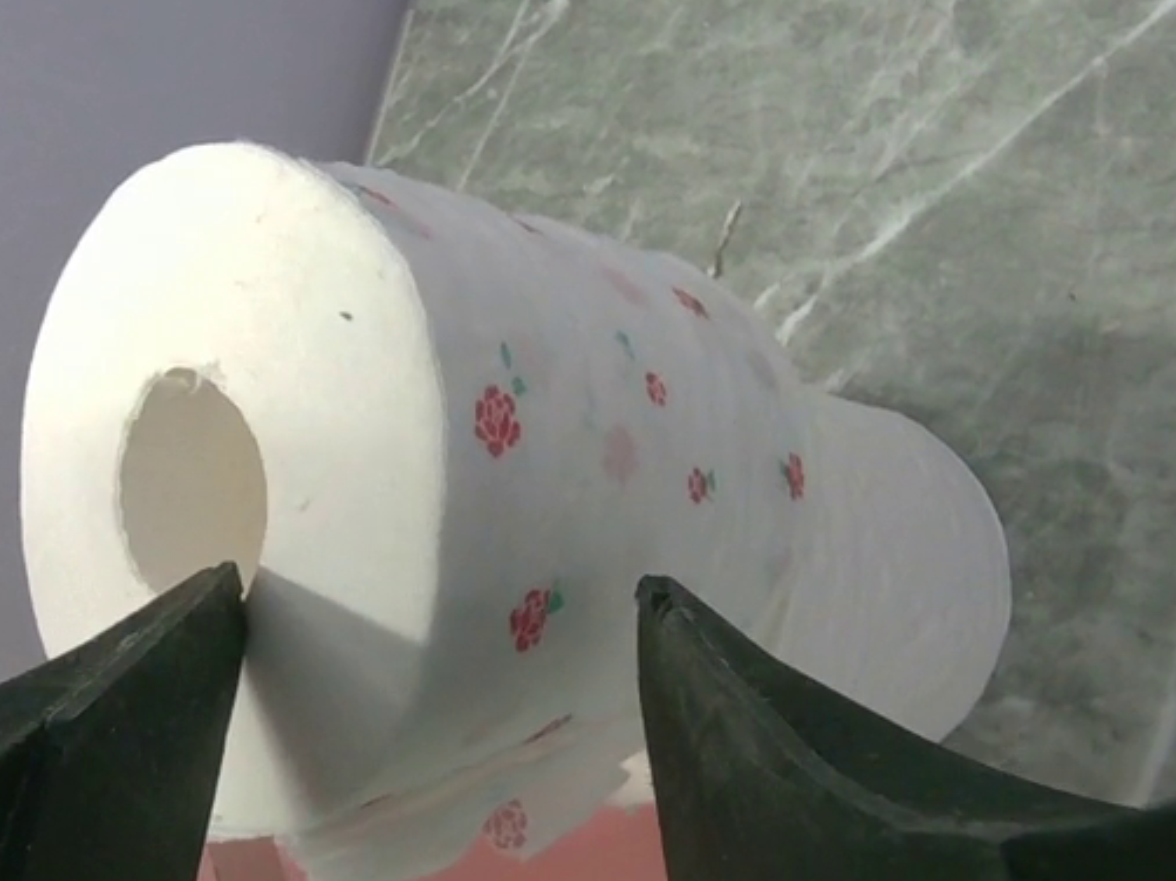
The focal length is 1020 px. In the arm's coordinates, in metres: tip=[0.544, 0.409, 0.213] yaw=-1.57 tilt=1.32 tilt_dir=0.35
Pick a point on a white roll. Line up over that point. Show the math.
White roll: at (432, 404)
Where the gripper would land: (436, 591)
Offset right in the image ≈ 0.026 m
Offset up in the image ≈ 0.017 m
Image right, in the arm's axes = (cos(yaw), sin(yaw)) = (cos(-1.57), sin(-1.57)) = (0.001, -1.000)
Image up, in the arm's axes = (-sin(yaw), cos(yaw)) = (1.000, 0.001)
Move = offset right · image right + offset up · image up = 0.026 · (0.001, -1.000) + 0.017 · (1.000, 0.001) = (0.017, -0.026) m
Target = tip + move = (0.544, 0.409) + (0.017, -0.026) = (0.561, 0.383) m
Distance to move = √(0.017² + (-0.026)²) = 0.031 m
Lined up before the move (within 0.02 m)? 0.031 ≥ 0.02, so no
